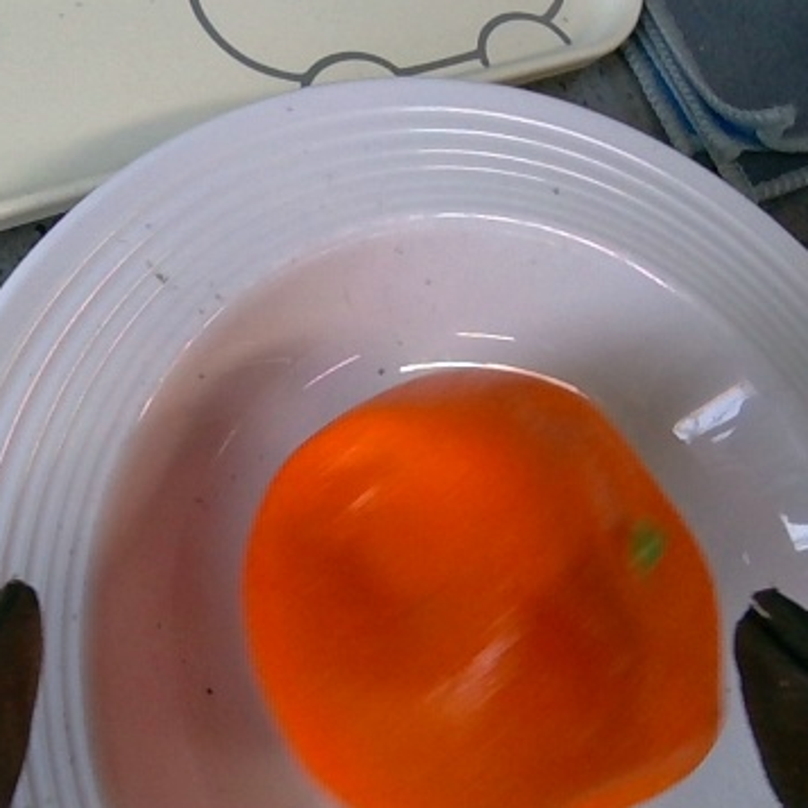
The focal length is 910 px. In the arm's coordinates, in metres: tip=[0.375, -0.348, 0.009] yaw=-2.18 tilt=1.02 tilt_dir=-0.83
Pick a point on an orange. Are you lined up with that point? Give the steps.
Orange: at (526, 548)
Going straight down, the gripper lands at: (285, 664)
Error right in the picture ≈ 0.027 m
Error up in the picture ≈ 0.014 m
Picture right, in the arm's axes = (cos(yaw), sin(yaw)) = (cos(-2.18), sin(-2.18)) = (-0.572, -0.820)
Picture up, in the arm's axes = (-sin(yaw), cos(yaw)) = (0.820, -0.572)
Move = error right × picture right + error up × picture up = 0.027 × (-0.572, -0.820) + 0.014 × (0.820, -0.572) = (-0.004, -0.030) m
Goal = tip + move = (0.375, -0.348) + (-0.004, -0.030) = (0.371, -0.378) m
Distance to move = √((-0.004)² + (-0.030)²) = 0.030 m
Lined up (within 0.02 m)? 0.030 ≥ 0.02, so no
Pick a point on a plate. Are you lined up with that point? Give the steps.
Plate: at (5, 478)
Going straight down, the gripper lands at: (285, 664)
Error right in the picture ≈ -0.041 m
Error up in the picture ≈ 0.026 m
Picture right, in the arm's axes = (cos(yaw), sin(yaw)) = (cos(-2.18), sin(-2.18)) = (-0.572, -0.820)
Picture up, in the arm's axes = (-sin(yaw), cos(yaw)) = (0.820, -0.572)
Move = error right × picture right + error up × picture up = -0.041 × (-0.572, -0.820) + 0.026 × (0.820, -0.572) = (0.045, 0.019) m
Goal = tip + move = (0.375, -0.348) + (0.045, 0.019) = (0.420, -0.329) m
Distance to move = √(0.045² + 0.019²) = 0.049 m
Lined up (within 0.02 m)? 0.049 ≥ 0.02, so no
